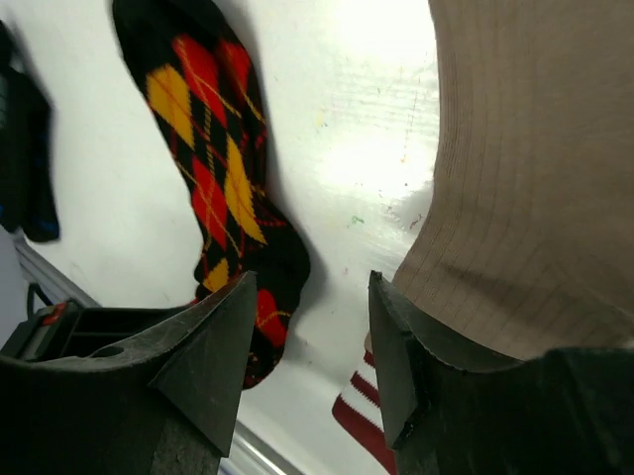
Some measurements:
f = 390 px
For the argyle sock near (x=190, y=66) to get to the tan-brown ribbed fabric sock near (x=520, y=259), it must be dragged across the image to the right.
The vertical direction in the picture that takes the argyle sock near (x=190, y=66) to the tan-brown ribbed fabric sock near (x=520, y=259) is down.
